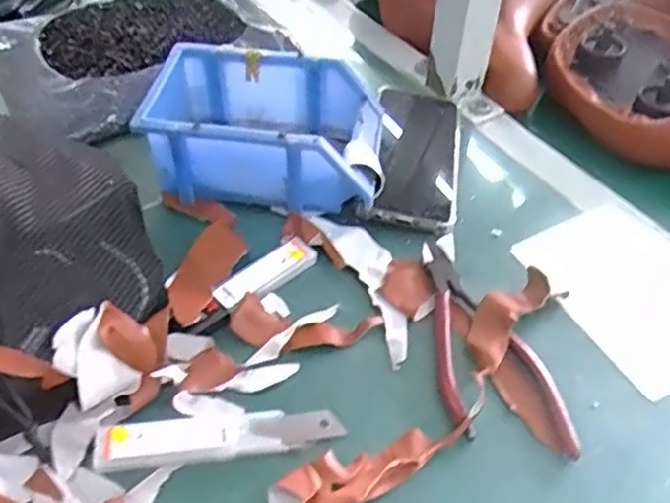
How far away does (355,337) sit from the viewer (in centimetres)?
45.8

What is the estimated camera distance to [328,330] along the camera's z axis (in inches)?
18.12

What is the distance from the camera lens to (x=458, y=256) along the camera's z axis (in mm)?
507

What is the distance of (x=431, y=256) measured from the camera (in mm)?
503

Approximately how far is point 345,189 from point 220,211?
0.334ft

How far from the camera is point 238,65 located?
58.0 cm

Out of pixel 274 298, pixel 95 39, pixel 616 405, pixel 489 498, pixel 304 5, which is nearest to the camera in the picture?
pixel 489 498

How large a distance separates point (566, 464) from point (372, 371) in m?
0.128

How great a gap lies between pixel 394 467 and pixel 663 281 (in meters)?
0.255

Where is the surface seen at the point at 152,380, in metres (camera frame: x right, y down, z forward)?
(-0.112, 0.078, 0.415)

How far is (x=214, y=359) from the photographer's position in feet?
1.397

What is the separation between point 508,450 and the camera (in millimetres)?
406

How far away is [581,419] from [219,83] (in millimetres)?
401

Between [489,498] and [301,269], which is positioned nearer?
[489,498]

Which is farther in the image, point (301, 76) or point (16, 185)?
point (301, 76)

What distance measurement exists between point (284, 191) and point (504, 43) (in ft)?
0.903

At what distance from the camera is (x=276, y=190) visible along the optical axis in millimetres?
537

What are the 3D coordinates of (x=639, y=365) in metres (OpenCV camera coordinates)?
(0.203, 0.076, 0.451)

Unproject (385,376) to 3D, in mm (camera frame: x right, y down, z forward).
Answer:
(33, 80, 437)

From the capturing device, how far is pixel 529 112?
702 millimetres

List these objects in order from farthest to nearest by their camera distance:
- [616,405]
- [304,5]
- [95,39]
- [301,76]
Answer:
[304,5] > [95,39] > [301,76] > [616,405]

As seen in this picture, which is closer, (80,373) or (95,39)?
(80,373)

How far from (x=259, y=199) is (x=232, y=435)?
0.215 m
